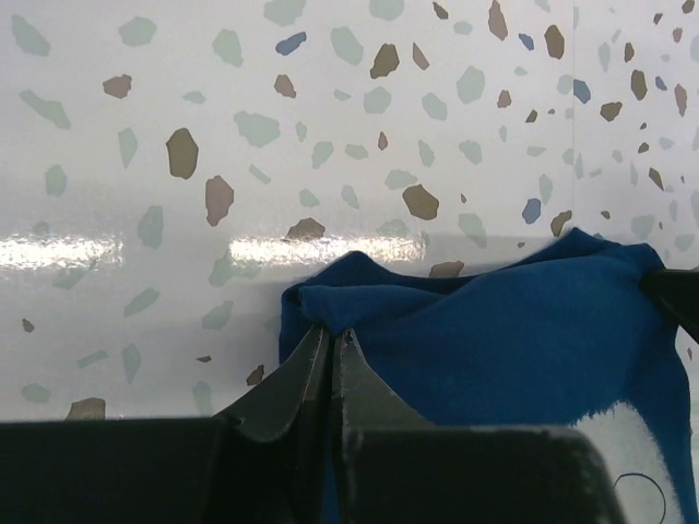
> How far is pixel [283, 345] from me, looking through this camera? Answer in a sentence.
Pixel [283, 345] sits about 18.6 centimetres away.
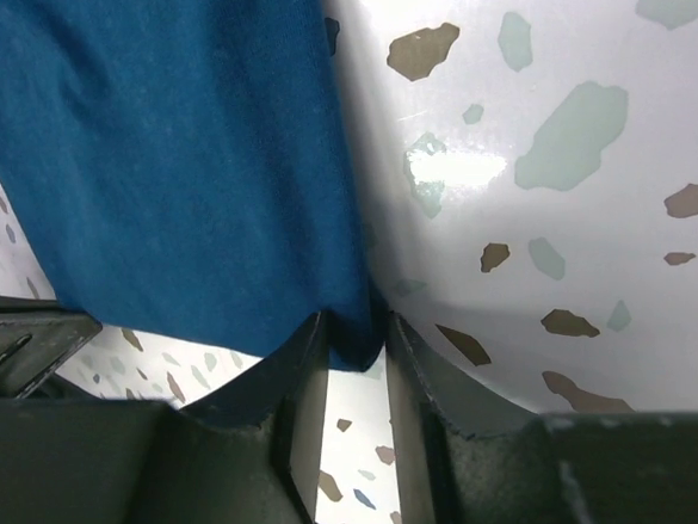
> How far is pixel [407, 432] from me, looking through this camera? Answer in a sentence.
Pixel [407, 432] sits about 9.0 centimetres away.
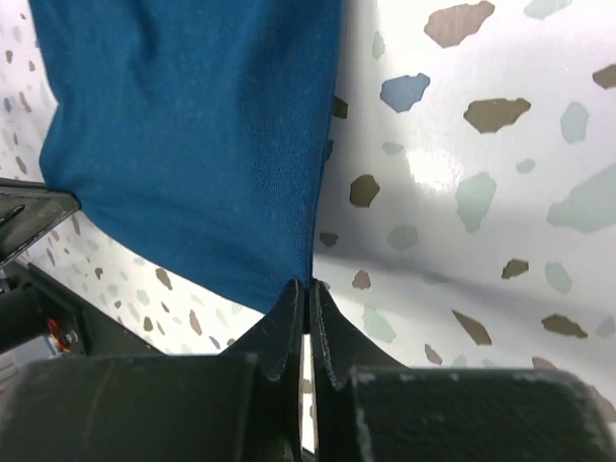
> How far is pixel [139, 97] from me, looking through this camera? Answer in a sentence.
Pixel [139, 97] sits about 22.4 centimetres away.
